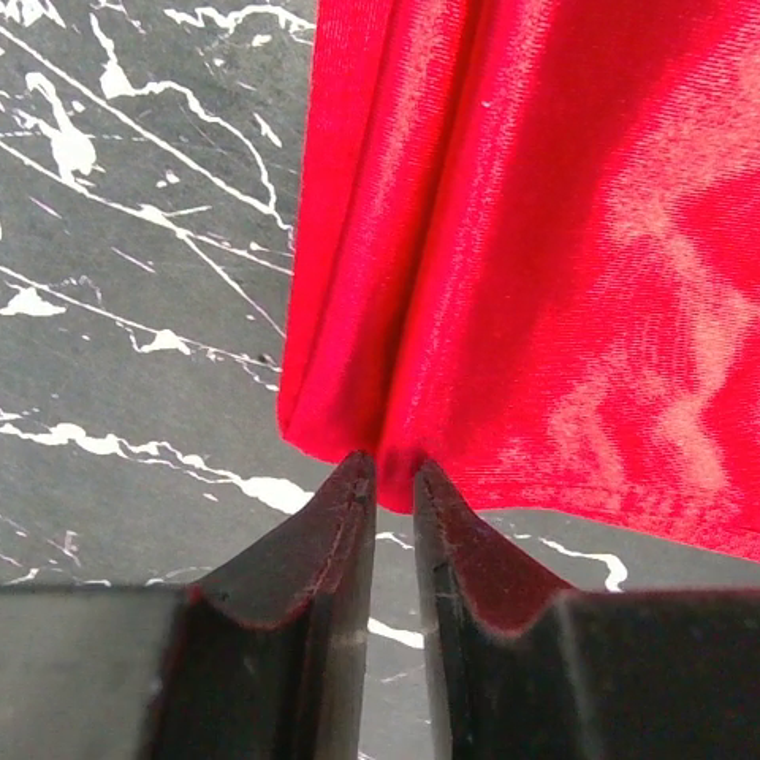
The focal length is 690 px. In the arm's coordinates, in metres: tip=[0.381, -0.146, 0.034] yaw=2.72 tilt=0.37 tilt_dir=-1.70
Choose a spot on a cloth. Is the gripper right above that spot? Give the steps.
Cloth: pixel (692, 260)
Spot straight below the gripper: (393, 459)
Error right in the picture ~ 0.058 m
Error up in the picture ~ 0.045 m
Picture right, in the arm's axes = (cos(yaw), sin(yaw)) = (cos(2.72), sin(2.72)) = (-0.912, 0.409)
Picture up, in the arm's axes = (-sin(yaw), cos(yaw)) = (-0.409, -0.912)
Move = error right * picture right + error up * picture up = 0.058 * (-0.912, 0.409) + 0.045 * (-0.409, -0.912) = (-0.071, -0.017) m
Goal = tip + move = (0.381, -0.146) + (-0.071, -0.017) = (0.310, -0.163) m
Distance to move = sqrt((-0.071)**2 + (-0.017)**2) = 0.073 m
Lined up (within 0.02 m)? 0.073 >= 0.02, so no
